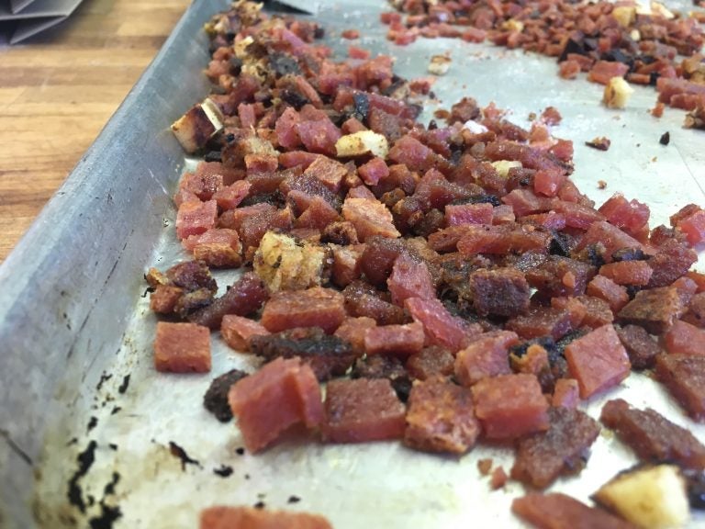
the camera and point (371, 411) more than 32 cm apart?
no
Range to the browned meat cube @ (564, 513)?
13.0 cm
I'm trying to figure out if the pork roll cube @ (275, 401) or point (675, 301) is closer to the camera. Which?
the pork roll cube @ (275, 401)
